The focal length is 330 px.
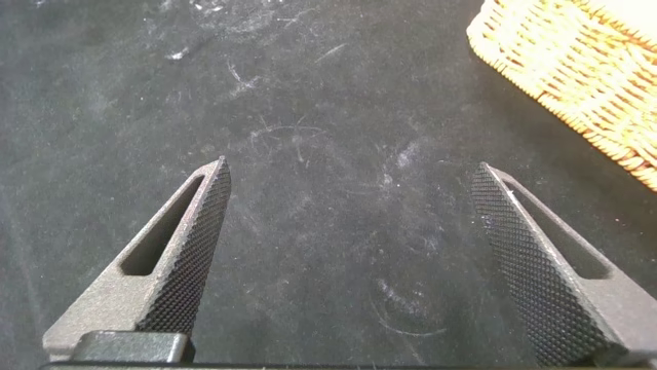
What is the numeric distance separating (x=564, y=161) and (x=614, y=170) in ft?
0.084

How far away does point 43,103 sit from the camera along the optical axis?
244mm

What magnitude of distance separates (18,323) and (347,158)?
210 millimetres

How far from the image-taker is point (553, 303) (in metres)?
0.082

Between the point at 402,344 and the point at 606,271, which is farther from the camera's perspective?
the point at 402,344

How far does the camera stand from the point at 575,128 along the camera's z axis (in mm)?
193

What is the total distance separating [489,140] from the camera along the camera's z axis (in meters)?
0.198

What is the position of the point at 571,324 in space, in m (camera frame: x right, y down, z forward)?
(0.056, 0.031, 0.076)

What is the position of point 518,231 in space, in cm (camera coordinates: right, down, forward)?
(5.6, 1.3, 9.7)

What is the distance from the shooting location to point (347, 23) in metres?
0.240

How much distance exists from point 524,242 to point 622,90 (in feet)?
0.412

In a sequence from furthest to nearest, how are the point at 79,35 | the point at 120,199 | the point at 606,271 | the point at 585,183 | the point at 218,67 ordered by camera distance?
the point at 79,35 → the point at 218,67 → the point at 120,199 → the point at 585,183 → the point at 606,271

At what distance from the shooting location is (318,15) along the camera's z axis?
0.246 m

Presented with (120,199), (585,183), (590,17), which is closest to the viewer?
(590,17)

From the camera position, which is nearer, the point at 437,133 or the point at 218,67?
the point at 437,133

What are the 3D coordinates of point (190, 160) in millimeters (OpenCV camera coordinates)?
(-87, -17, 214)

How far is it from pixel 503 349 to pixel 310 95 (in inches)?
7.11

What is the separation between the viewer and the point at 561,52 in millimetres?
173

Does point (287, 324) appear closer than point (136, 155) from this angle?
Yes

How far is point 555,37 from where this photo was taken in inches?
6.71

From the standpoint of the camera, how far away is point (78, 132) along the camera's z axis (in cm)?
23.1
